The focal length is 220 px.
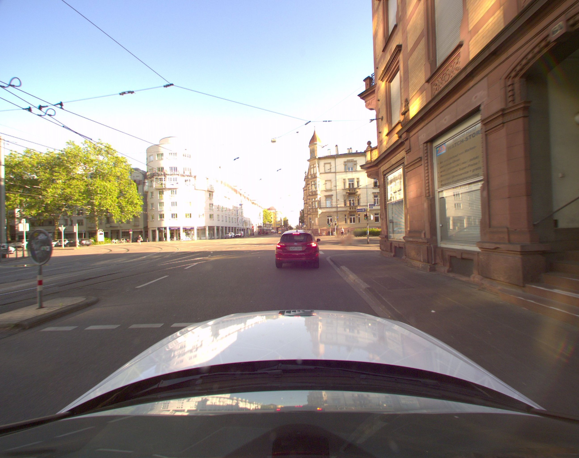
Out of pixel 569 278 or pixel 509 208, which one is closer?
pixel 569 278

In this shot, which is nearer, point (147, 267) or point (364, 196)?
point (147, 267)

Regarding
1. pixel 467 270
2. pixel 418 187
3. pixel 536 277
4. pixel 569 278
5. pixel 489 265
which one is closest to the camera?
pixel 569 278

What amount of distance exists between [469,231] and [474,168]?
4.94ft

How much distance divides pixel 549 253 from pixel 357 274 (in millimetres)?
3935

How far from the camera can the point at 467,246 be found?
18.0 feet

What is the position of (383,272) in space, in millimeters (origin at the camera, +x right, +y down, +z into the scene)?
(2779, 1371, 6702)

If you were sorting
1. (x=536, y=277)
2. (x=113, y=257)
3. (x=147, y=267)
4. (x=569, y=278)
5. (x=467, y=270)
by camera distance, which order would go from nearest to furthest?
(x=569, y=278) < (x=536, y=277) < (x=467, y=270) < (x=147, y=267) < (x=113, y=257)

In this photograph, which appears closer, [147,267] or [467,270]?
[467,270]

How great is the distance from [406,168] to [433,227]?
7.78 ft

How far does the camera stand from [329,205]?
162ft

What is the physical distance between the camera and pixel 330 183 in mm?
49399

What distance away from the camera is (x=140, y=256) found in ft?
50.0

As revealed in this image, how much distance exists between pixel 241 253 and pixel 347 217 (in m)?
37.6

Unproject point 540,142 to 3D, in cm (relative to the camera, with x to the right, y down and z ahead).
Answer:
(461, -156, 405)

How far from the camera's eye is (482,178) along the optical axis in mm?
4612

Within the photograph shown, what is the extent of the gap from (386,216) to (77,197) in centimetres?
5329

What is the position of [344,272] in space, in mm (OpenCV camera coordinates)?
(1737, 1526, 7430)

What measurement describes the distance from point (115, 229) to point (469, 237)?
7518cm

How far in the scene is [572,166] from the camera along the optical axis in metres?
4.09

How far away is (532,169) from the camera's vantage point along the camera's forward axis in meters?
4.03

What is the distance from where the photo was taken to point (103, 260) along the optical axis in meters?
13.5

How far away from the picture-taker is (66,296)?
17.6 feet
